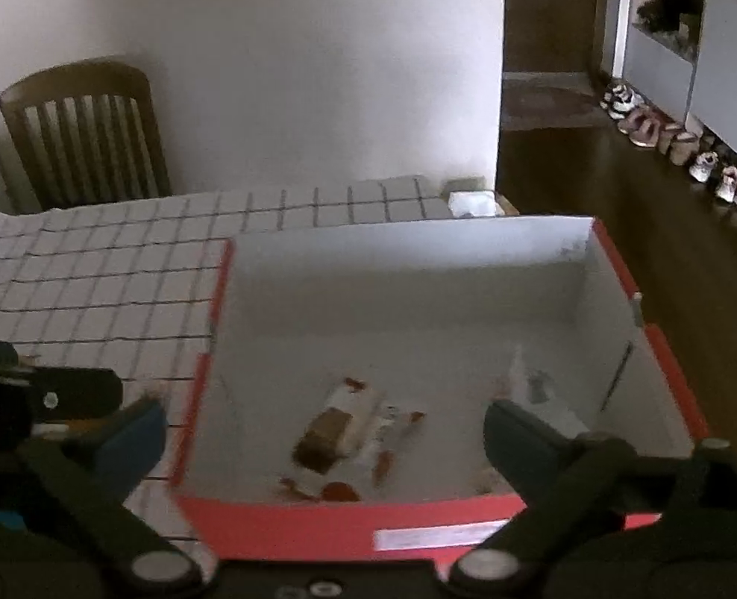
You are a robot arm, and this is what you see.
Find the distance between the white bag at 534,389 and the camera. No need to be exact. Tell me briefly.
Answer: Somewhere near 377 mm.
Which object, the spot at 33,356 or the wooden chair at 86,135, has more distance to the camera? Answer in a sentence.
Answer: The wooden chair at 86,135 is the farther one.
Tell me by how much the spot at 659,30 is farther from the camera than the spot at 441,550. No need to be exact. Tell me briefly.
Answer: Roughly 1936 mm.
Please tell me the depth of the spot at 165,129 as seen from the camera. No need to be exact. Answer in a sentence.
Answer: The depth is 1216 mm.
